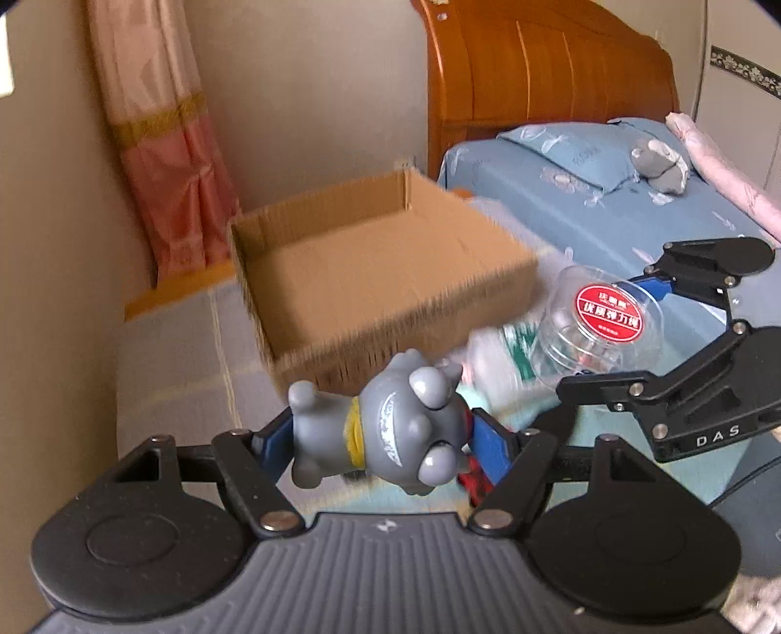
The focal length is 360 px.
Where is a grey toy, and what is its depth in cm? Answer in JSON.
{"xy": [405, 430], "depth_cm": 11.9}
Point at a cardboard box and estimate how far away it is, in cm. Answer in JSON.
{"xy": [361, 271], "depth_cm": 40.2}
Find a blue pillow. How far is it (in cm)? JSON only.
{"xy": [592, 150], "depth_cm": 87.1}
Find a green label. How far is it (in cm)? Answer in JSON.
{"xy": [519, 335], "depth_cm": 29.0}
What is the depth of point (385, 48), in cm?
91.8
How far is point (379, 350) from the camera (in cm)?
27.6
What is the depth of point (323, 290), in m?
0.38
